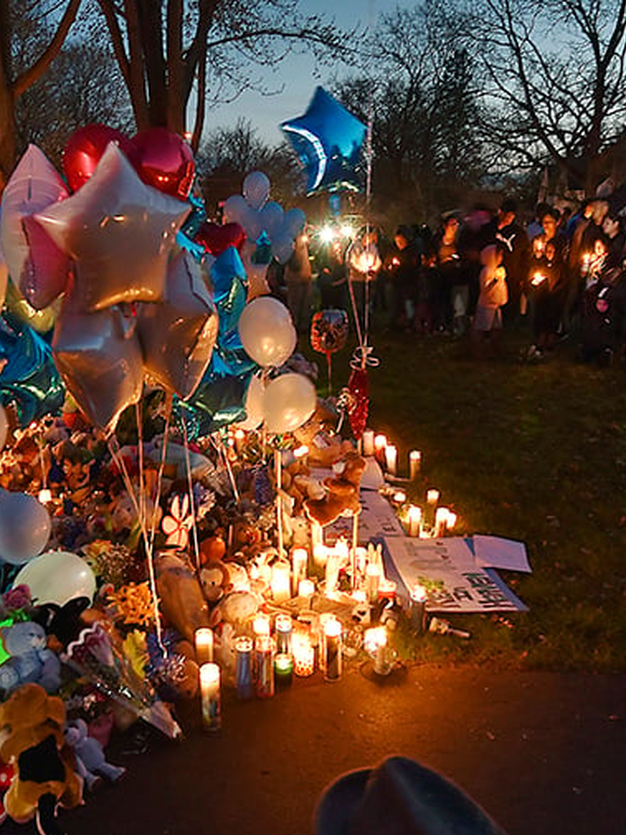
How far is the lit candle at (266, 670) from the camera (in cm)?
375.0
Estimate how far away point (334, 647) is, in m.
3.94
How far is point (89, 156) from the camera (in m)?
3.43
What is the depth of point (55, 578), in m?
3.80
